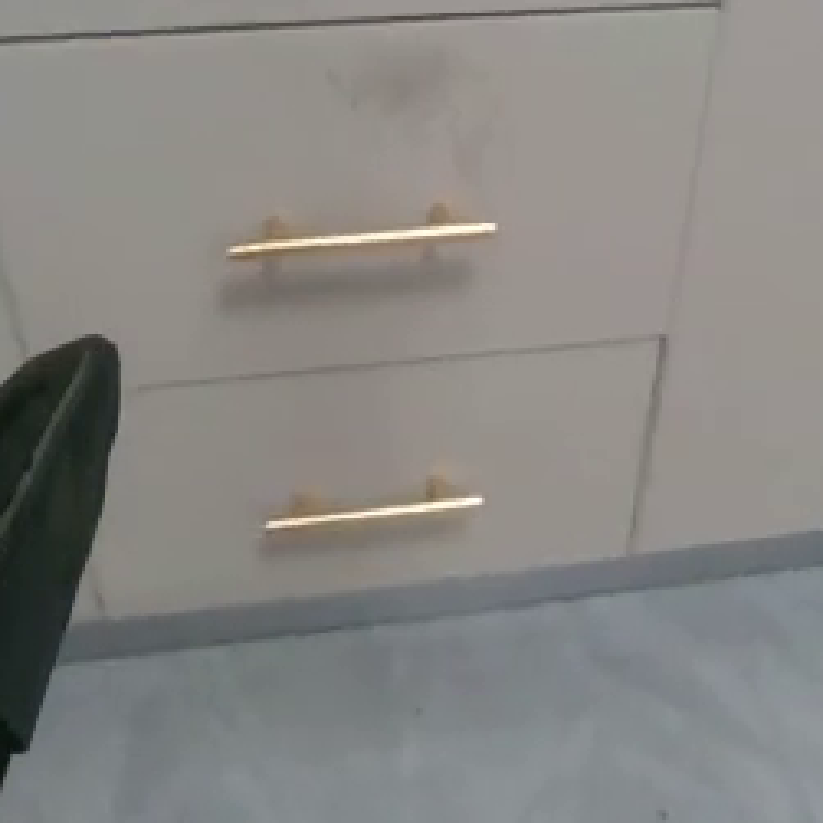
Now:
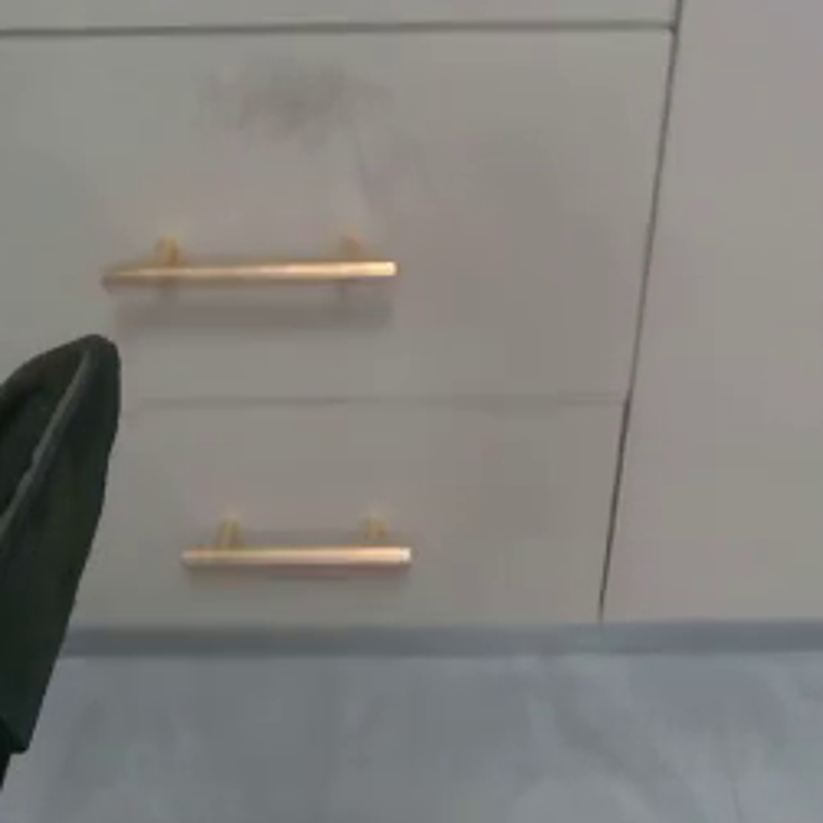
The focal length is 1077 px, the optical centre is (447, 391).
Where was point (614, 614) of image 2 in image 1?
[646, 546]
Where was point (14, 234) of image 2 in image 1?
[134, 221]
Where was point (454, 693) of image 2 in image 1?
[501, 640]
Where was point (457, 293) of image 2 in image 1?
[526, 251]
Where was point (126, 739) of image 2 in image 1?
[200, 721]
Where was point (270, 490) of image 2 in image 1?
[343, 456]
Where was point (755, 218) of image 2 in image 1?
[774, 166]
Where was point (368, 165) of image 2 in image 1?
[459, 137]
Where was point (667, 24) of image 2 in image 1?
[714, 2]
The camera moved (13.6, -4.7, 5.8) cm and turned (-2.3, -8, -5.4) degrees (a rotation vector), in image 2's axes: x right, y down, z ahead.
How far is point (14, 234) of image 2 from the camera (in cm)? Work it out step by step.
Same point in image 1: (134, 221)
Lens distortion: small
Without the rotation = (134, 221) rotated by (2.3, 8, 5.4) degrees = (309, 161)
Shift in x = 309 - 14 = 295 px
Pixels from centre = 309 - 447 = -138 px
Depth = (focal length * move right - pixels from centre * move ahead) / shift = (1077 * 13.6 - (-138) * 5.8) / 295 = (14647.2 - (-800.4)) / 295 = 15447.6 / 295 = 52.4 cm
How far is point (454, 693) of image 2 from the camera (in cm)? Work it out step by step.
Same point in image 1: (501, 640)
Lens distortion: small
Without the rotation = (501, 640) rotated by (2.3, 8, 5.4) degrees = (630, 609)
Shift in x = 630 - 454 = 176 px
Pixels from centre = 630 - 447 = 183 px
Depth = (focal length * move right - pixels from centre * move ahead) / shift = (1077 * 13.6 - 183 * 5.8) / 176 = (14647.2 - 1061.4) / 176 = 13585.8 / 176 = 77.2 cm
